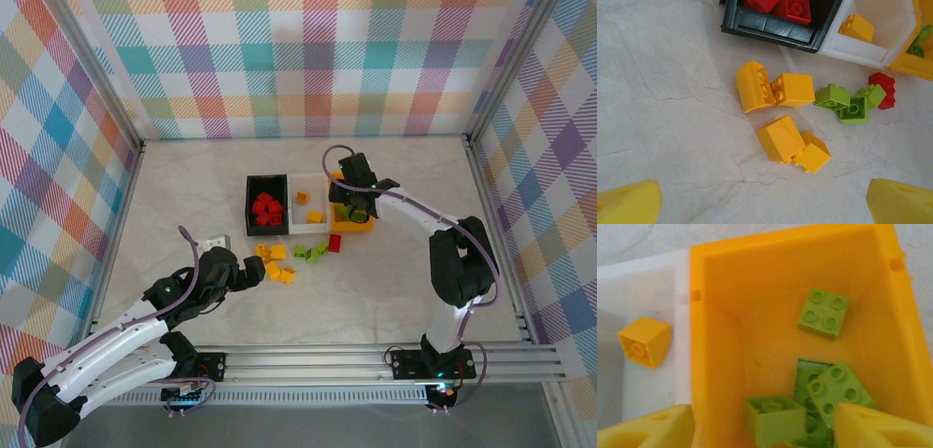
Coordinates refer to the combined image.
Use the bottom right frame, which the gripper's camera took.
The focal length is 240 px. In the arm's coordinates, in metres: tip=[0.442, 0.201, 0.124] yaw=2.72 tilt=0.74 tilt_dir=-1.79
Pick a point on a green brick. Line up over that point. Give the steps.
Green brick: pixel (772, 420)
Going straight down, the gripper lands at: (779, 407)
Offset right in the image ≈ -0.005 m
Offset up in the image ≈ -0.007 m
Image right, in the arm's axes = (cos(yaw), sin(yaw)) = (cos(2.72), sin(2.72)) = (-0.912, 0.409)
Image up, in the arm's axes = (-sin(yaw), cos(yaw)) = (-0.409, -0.912)
Move = offset right * image right + offset up * image up = -0.005 * (-0.912, 0.409) + (-0.007) * (-0.409, -0.912) = (0.007, 0.004) m
New position = tip + move = (0.442, 0.201) + (0.007, 0.004) = (0.449, 0.205) m
Length of the move = sqrt(0.007^2 + 0.004^2) = 0.008 m
Lined up before the move (within 0.02 m)? 0.008 < 0.02, so yes
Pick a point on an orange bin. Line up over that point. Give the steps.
Orange bin: pixel (714, 362)
Going straight down, the gripper lands at: (779, 407)
Offset right in the image ≈ -0.036 m
Offset up in the image ≈ 0.027 m
Image right, in the arm's axes = (cos(yaw), sin(yaw)) = (cos(2.72), sin(2.72)) = (-0.912, 0.409)
Image up, in the arm's axes = (-sin(yaw), cos(yaw)) = (-0.409, -0.912)
Move = offset right * image right + offset up * image up = -0.036 * (-0.912, 0.409) + 0.027 * (-0.409, -0.912) = (0.022, -0.039) m
New position = tip + move = (0.442, 0.201) + (0.022, -0.039) = (0.464, 0.162) m
Length of the move = sqrt(0.022^2 + (-0.039)^2) = 0.045 m
Lined up before the move (within 0.02 m)? 0.045 >= 0.02, so no
